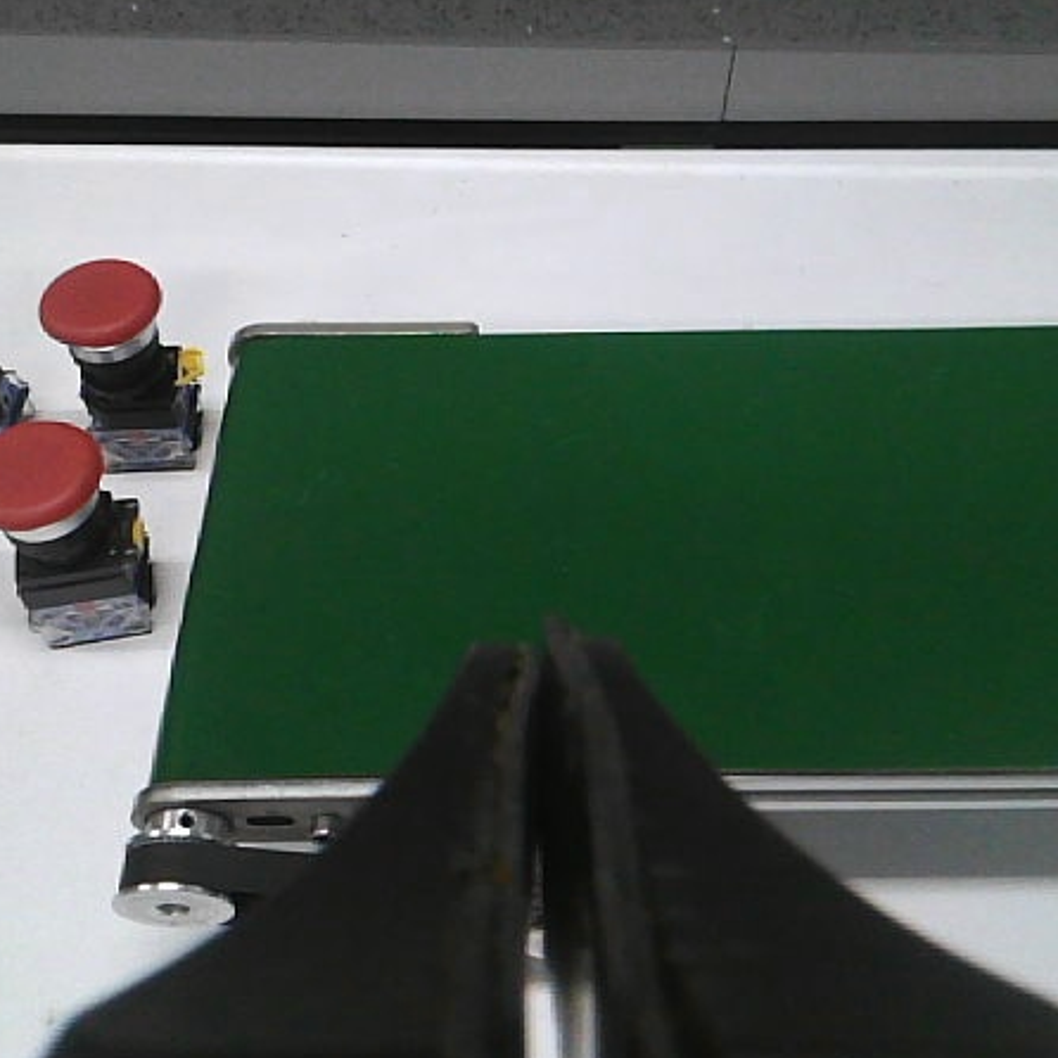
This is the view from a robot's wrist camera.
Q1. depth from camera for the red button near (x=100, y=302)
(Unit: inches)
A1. 14.7 in.

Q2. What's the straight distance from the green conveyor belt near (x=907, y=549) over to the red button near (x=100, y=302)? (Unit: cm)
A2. 25.8 cm.

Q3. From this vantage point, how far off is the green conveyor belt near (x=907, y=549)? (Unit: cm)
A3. 32.3 cm.

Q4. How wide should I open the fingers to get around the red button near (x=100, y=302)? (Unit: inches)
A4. 1.4 in.

